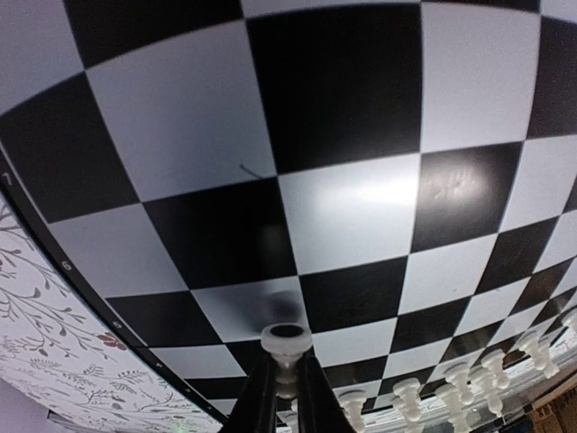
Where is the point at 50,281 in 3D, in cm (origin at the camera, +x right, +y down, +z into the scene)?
(-10.2, 3.0, 10.4)

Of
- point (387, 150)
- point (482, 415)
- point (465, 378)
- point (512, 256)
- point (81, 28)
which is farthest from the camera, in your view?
point (482, 415)

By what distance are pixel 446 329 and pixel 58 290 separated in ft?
0.560

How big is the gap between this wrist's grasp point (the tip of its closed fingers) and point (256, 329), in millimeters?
17

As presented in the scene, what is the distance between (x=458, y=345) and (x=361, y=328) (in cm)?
6.7

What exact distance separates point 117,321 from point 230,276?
0.051 metres

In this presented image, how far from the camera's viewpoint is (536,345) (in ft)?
0.448

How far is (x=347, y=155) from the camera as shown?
0.202 ft

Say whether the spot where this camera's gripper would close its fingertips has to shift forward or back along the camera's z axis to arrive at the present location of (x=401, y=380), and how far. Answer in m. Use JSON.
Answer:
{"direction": "forward", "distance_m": 0.051}

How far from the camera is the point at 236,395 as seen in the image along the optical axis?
13.9 cm

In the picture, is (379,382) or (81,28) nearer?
(81,28)

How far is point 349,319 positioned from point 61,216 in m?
0.093

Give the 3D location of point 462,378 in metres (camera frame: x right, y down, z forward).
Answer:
(0.103, 0.097, 0.141)

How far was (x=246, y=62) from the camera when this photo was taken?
49 mm

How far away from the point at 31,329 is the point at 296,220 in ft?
0.581

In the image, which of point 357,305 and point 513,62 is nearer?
point 513,62

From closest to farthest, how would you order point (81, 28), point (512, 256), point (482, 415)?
point (81, 28) → point (512, 256) → point (482, 415)

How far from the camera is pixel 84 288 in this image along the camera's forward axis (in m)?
0.082

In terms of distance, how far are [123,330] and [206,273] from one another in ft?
0.167

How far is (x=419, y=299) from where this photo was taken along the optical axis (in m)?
0.095

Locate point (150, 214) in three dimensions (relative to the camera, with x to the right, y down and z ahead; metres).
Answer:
(-0.032, 0.000, 0.067)

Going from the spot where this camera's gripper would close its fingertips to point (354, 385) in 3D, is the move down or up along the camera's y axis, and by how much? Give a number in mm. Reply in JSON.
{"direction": "down", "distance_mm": 39}

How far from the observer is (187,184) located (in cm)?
6.3

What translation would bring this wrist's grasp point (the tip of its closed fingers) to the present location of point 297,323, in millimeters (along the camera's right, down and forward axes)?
(3, -15, 3)

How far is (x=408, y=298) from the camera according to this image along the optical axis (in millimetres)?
95

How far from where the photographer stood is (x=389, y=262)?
83 mm
